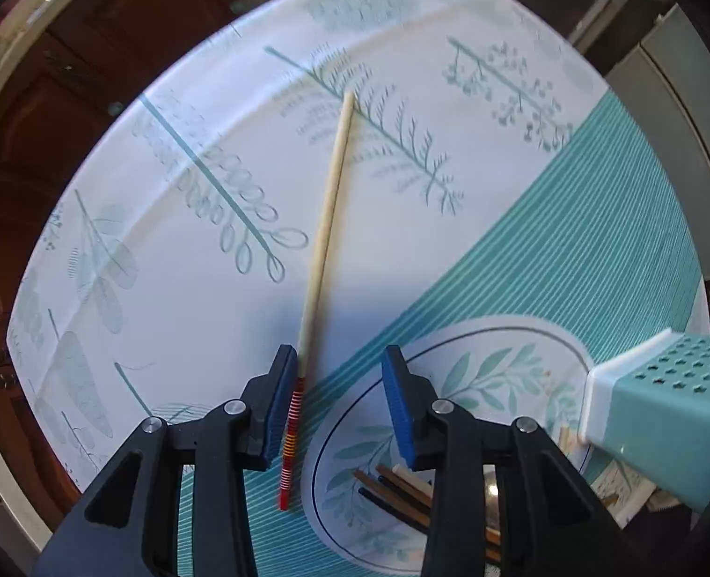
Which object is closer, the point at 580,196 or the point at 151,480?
the point at 151,480

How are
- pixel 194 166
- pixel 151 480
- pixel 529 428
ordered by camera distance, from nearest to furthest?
pixel 151 480
pixel 529 428
pixel 194 166

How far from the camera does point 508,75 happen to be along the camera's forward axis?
0.13 m

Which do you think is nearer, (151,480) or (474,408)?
(151,480)

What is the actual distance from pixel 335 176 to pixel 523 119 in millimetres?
123

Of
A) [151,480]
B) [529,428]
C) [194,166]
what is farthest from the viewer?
[194,166]

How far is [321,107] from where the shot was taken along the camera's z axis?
12.9 cm

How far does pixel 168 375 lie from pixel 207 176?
111 mm

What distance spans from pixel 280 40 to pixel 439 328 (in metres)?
0.20

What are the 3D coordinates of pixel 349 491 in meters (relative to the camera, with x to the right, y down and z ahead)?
(-0.002, 0.111, 0.129)

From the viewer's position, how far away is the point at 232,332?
0.424 ft

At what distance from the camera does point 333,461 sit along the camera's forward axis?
0.13 metres

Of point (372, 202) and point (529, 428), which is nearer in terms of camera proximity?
point (529, 428)

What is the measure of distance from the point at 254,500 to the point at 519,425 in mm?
152

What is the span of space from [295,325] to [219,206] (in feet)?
0.23

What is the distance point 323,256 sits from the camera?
0.13 metres

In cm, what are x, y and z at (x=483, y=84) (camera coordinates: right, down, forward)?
(8.1, -12.4, 13.0)

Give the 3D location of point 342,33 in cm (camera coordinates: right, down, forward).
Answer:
(-0.6, -16.2, 12.9)

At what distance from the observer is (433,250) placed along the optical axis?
0.13 metres

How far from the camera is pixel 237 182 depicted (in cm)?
12.9

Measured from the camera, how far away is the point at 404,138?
130 millimetres

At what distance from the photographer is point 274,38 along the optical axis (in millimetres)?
129

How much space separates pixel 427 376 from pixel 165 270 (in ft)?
0.47
